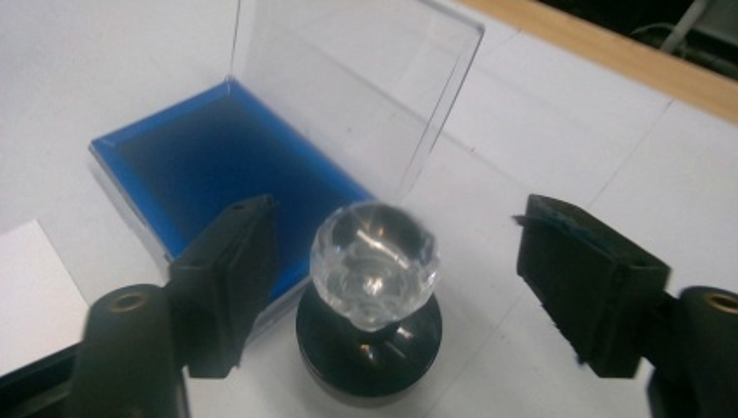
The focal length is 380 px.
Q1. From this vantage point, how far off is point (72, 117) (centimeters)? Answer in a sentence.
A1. In this image, the depth of point (72, 117) is roughly 22.5 cm.

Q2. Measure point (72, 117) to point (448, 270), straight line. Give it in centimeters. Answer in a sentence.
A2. Measured in 3D, the distance from point (72, 117) to point (448, 270) is 23.6 cm.

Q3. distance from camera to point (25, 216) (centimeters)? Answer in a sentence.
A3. In this image, the depth of point (25, 216) is roughly 18.3 cm.

